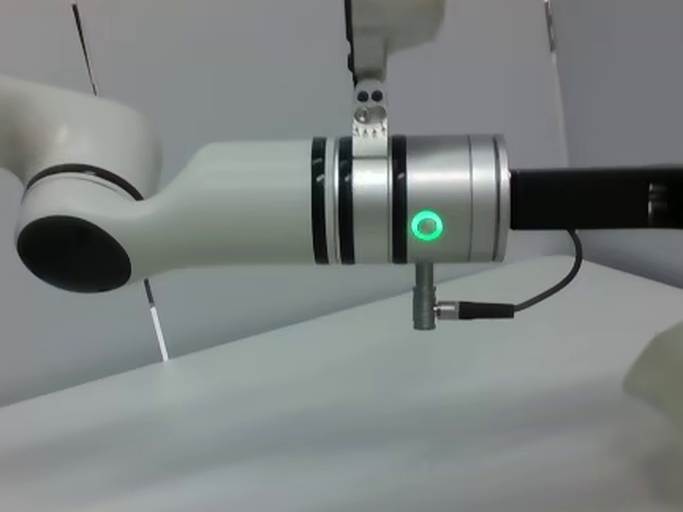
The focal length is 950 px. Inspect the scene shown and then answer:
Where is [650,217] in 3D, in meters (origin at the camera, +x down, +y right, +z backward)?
(-0.015, 0.124, -0.393)

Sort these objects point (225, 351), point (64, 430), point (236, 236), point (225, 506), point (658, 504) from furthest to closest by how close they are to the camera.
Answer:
point (225, 351)
point (64, 430)
point (225, 506)
point (658, 504)
point (236, 236)

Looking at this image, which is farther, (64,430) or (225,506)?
(64,430)

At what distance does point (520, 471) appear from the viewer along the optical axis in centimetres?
51.5

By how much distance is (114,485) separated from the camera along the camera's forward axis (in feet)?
1.936

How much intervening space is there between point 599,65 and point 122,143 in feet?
1.642

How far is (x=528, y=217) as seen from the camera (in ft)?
1.291

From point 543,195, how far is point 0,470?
44.2 centimetres

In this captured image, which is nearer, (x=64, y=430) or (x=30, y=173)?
(x=30, y=173)

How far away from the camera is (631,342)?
0.669 meters

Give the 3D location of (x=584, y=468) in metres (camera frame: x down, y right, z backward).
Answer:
(0.112, 0.127, -0.507)

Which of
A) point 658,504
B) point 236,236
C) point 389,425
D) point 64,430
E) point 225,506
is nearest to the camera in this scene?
point 236,236

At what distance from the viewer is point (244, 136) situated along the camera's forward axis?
81.7cm

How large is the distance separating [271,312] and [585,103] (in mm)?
328

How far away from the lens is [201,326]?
0.841 meters

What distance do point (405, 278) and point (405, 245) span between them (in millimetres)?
498

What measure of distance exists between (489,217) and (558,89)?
0.531m

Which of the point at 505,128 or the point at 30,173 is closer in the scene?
the point at 30,173

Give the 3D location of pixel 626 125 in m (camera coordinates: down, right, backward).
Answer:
(-0.105, 0.230, -0.795)

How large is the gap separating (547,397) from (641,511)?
150mm

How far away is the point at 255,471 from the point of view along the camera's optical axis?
57.3cm

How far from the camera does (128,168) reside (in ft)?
1.392

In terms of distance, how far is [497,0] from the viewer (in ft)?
2.793
